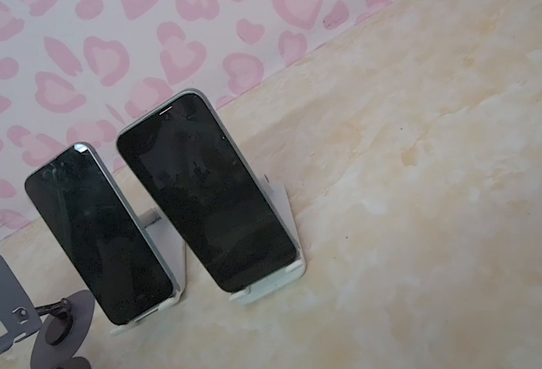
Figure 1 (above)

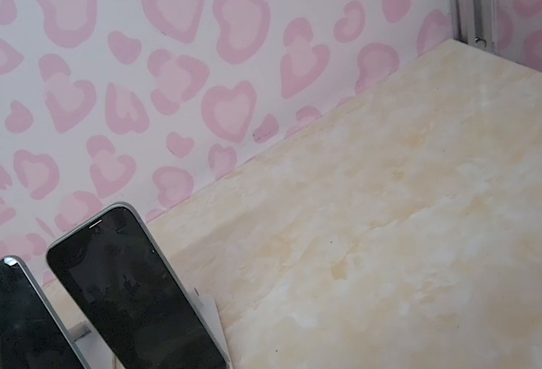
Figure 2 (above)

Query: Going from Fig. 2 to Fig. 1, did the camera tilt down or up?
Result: down
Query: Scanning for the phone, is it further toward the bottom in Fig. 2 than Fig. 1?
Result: yes
